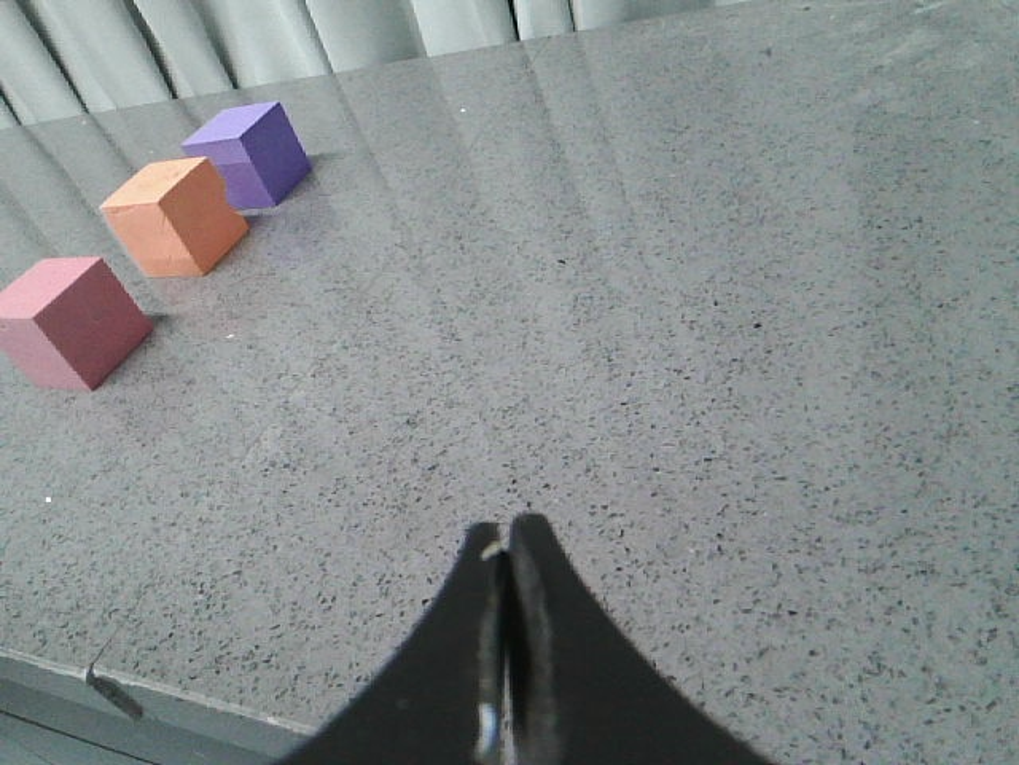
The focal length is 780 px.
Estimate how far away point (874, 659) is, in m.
0.237
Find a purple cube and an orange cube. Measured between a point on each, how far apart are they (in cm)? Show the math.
Purple cube: pixel (249, 142), depth ≈ 59.3 cm
Orange cube: pixel (171, 219), depth ≈ 53.7 cm
Gap in the image plane ≈ 7.6 cm
Depth gap = 59.3 - 53.7 = 5.6 cm
Distance = √(gap in the image plane² + depth gap²) = √(7.6² + 5.6²) = 9.4 cm
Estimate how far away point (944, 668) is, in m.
0.230
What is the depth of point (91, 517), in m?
0.394
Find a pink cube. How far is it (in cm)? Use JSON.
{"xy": [72, 322], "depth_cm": 47.1}
